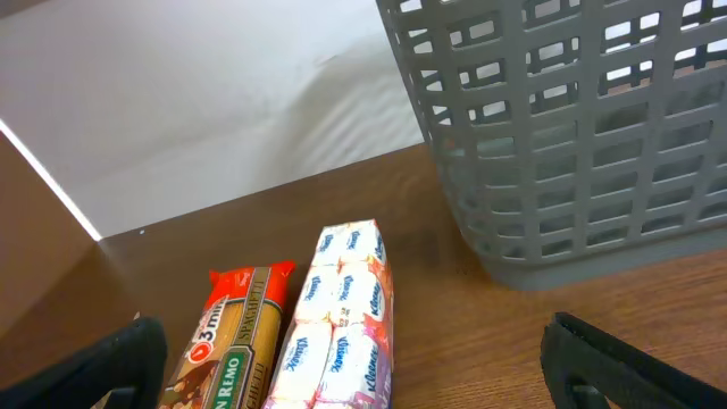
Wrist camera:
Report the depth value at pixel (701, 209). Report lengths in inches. I'd say 9.6 inches.
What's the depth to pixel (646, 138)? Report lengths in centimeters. About 20.8 centimeters from the camera.
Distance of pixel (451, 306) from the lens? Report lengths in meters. Pixel (451, 306) sits about 0.312 meters away.
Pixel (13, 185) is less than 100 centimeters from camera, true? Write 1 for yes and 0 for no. 1
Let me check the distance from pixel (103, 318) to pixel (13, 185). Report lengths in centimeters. About 32.1 centimeters.
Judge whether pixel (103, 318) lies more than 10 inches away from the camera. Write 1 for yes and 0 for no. 1
